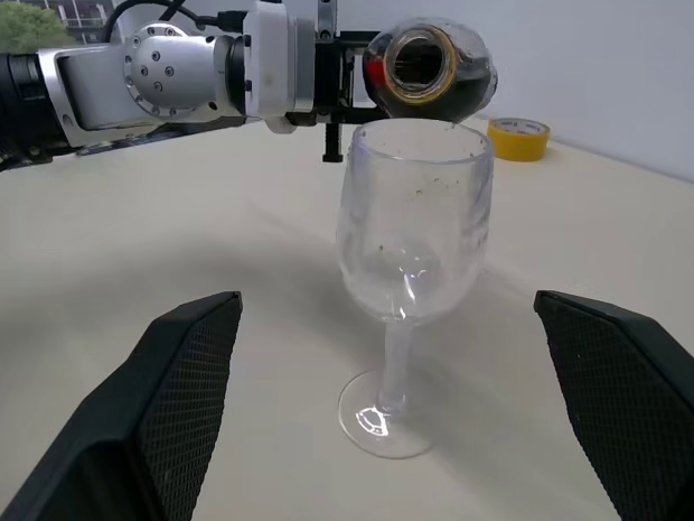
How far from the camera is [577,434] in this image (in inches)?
3.38

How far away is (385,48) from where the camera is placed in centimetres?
23.1

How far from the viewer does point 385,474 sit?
0.827ft

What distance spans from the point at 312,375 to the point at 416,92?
0.651 feet

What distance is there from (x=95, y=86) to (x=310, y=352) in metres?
0.232

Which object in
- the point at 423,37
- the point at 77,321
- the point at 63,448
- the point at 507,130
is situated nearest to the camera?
the point at 63,448

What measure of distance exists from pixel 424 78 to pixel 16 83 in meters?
0.249

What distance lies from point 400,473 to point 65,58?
1.073ft

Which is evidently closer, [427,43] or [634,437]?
[634,437]

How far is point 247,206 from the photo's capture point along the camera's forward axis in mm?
525

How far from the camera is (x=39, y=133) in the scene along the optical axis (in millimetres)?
283

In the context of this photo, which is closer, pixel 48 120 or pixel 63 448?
pixel 63 448

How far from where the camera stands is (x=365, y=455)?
26.2cm

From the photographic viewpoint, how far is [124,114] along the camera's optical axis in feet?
0.952

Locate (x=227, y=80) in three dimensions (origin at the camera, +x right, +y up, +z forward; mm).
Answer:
(-75, 114, 277)

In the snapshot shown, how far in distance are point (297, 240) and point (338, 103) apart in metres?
0.209

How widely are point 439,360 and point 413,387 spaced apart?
0.104ft

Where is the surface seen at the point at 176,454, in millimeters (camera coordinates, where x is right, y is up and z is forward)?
(-26, -30, 66)

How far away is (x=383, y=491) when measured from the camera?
244 mm

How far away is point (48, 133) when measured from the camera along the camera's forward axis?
0.936ft

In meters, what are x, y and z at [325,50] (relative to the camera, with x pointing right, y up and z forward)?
(-0.013, 0.124, 0.259)

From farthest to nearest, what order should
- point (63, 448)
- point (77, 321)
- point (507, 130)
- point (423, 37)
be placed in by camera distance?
point (507, 130), point (77, 321), point (423, 37), point (63, 448)

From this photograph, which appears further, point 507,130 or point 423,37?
point 507,130
